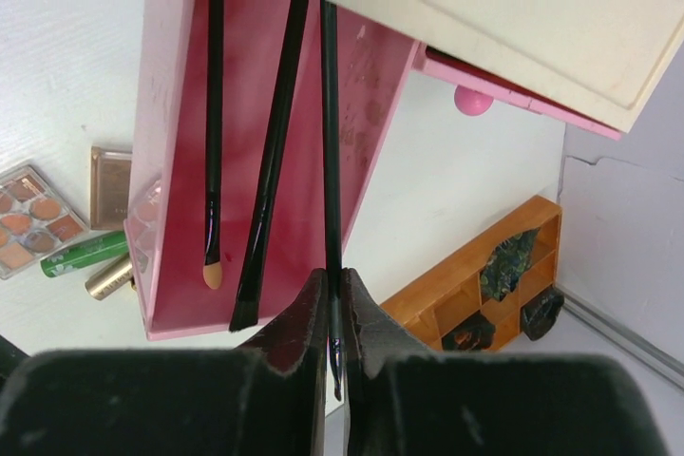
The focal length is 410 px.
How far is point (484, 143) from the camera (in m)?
0.525
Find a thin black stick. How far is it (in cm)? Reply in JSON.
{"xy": [249, 292], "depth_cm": 15.3}
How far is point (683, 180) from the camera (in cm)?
49.6
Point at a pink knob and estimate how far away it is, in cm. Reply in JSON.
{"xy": [472, 102], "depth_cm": 20.0}
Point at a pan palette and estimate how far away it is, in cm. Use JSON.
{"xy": [9, 220], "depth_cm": 29.9}
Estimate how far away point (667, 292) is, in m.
0.592
